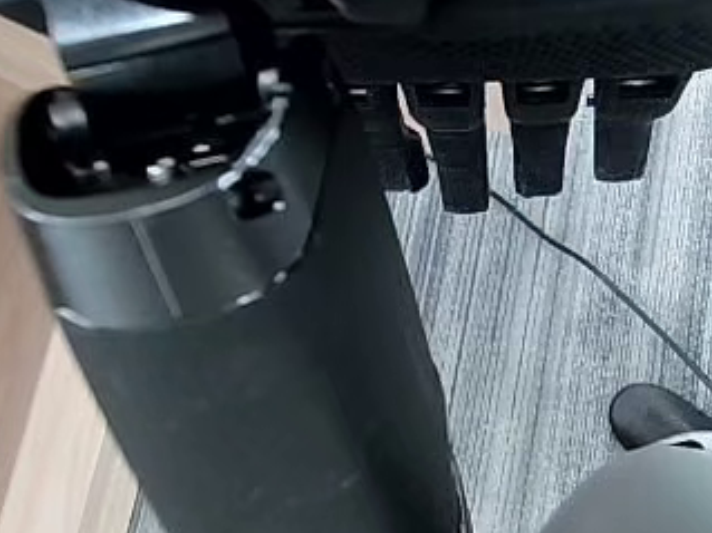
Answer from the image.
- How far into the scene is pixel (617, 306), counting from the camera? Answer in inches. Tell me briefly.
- Approximately 21.0 in.
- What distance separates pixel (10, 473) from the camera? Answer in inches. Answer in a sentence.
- I'd say 23.4 in.
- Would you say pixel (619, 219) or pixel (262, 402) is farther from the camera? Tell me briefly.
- Looks like pixel (619, 219).
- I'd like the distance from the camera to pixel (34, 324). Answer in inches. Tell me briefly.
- Looks like 24.1 in.
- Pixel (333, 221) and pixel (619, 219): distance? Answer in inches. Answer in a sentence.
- They're about 21.1 in apart.
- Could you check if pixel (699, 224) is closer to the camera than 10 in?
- nope
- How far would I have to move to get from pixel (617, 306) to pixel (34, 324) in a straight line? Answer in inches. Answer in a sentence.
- My estimate is 19.1 in.
